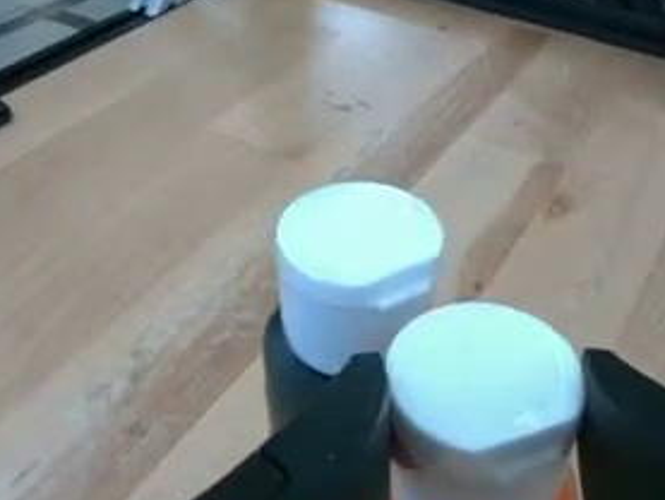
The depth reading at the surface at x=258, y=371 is 9.2 inches.
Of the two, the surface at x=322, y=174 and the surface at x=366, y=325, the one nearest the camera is the surface at x=366, y=325.
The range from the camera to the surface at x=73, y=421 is 8.7 inches.
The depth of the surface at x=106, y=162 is 12.5 inches.
